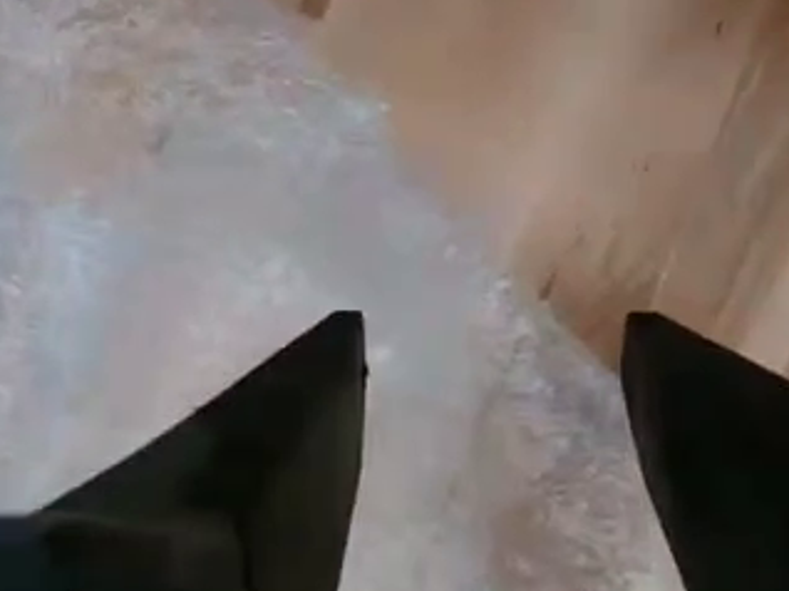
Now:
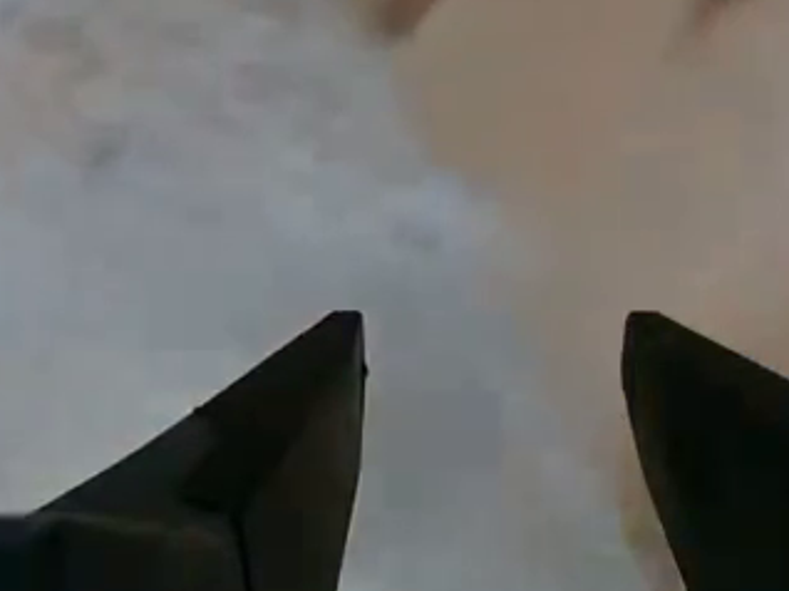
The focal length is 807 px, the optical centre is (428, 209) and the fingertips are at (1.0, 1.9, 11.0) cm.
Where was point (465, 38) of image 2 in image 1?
[358, 7]
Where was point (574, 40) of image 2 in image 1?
out of view
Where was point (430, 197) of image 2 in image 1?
[360, 116]
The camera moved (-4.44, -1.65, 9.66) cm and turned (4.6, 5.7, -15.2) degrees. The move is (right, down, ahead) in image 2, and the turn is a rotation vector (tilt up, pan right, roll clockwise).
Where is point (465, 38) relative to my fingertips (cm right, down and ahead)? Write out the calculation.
In image 1: (358, 7)
Lens distortion: small
Without the rotation = (358, 7) rotated by (-4.6, -5.7, 15.2) degrees = (326, 51)
Shift in x = 326 - 465 = -139 px
Pixels from centre = 326 - 428 = -102 px
Depth = (focal length * move right - pixels from centre * move ahead) / shift = (807 * (-4.44) - (-102) * 9.66) / (-139) = (-3583.08 - (-985.32)) / (-139) = -2597.76 / (-139) = 18.7 cm
Right of the camera = (x - centre x) * depth / focal length = (465 - 428) * 18.7 / 807 = 0.9 cm
Down from the camera = (y - centre y) * depth / focal length = (38 - 209) * 18.7 / 807 = -4.0 cm
Offset = (right, down, depth) - fingertips = (0.9, -4.0, 18.7) - (1.0, 1.9, 11.0) = (-0.1, -5.9, 7.7) cm
Is that point where the fingertips would close? no
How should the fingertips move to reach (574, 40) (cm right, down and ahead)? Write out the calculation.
In image 1: out of view, so can't triangulate
Estimated depth: about 18.0 cm
Right of the camera = (x - centre x) * depth / focal length = (574 - 428) * 18.0 / 807 = 3.3 cm
Down from the camera = (y - centre y) * depth / focal length = (40 - 209) * 18.0 / 807 = -3.8 cm
Offset = (right, down, depth) - fingertips = (3.3, -3.8, 18.0) - (1.0, 1.9, 11.0) = (2.3, -5.7, 7.0) cm
Is that point where the fingertips would close? no
